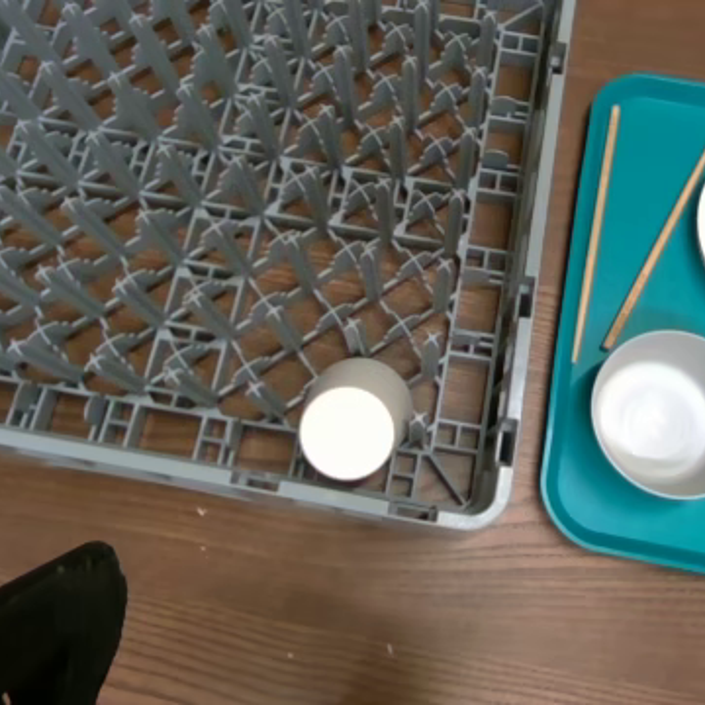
[request] Moving the bowl at 674,400 away from the photo's centre by pulling: which side is the puller on, right or left?
[reply] right
[request] With col = int(2 * x / width), which index would the bowl at 674,400 get, column 0 or column 1?
[reply] column 1
